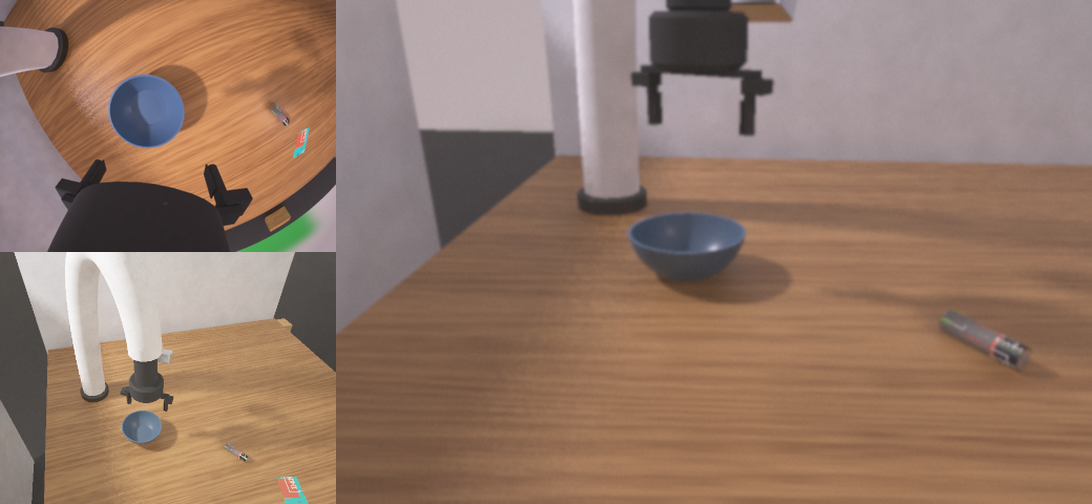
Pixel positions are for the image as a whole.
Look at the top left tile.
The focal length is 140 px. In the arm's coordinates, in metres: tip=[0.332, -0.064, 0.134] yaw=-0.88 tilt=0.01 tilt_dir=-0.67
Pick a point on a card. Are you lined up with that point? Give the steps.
Card: at (301, 142)
Going straight down, the gripper lands at: (160, 115)
Offset right in the image ~ 0.387 m
Offset up in the image ~ -0.062 m
Image right, in the arm's axes = (cos(yaw), sin(yaw)) = (cos(-0.88), sin(-0.88)) = (0.637, -0.771)
Image up, in the arm's axes = (-sin(yaw), cos(yaw)) = (0.771, 0.637)
Move = offset right * image right + offset up * image up = 0.387 * (0.637, -0.771) + (-0.062) * (0.771, 0.637) = (0.199, -0.338) m
Target = tip + move = (0.332, -0.064) + (0.199, -0.338) = (0.531, -0.402) m
Length of the move = sqrt(0.199**2 + (-0.338)**2) = 0.392 m
Lined up (within 0.02 m)? 0.392 >= 0.02, so no
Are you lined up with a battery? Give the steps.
Battery: at (279, 114)
Going straight down, the gripper lands at: (160, 115)
Offset right in the image ~ 0.233 m
Offset up in the image ~ 0.017 m
Image right, in the arm's axes = (cos(yaw), sin(yaw)) = (cos(-0.88), sin(-0.88)) = (0.637, -0.771)
Image up, in the arm's axes = (-sin(yaw), cos(yaw)) = (0.771, 0.637)
Move = offset right * image right + offset up * image up = 0.233 * (0.637, -0.771) + 0.017 * (0.771, 0.637) = (0.162, -0.169) m
Target = tip + move = (0.332, -0.064) + (0.162, -0.169) = (0.494, -0.233) m
Length of the move = sqrt(0.162**2 + (-0.169)**2) = 0.234 m
Lined up (within 0.02 m)? 0.234 >= 0.02, so no
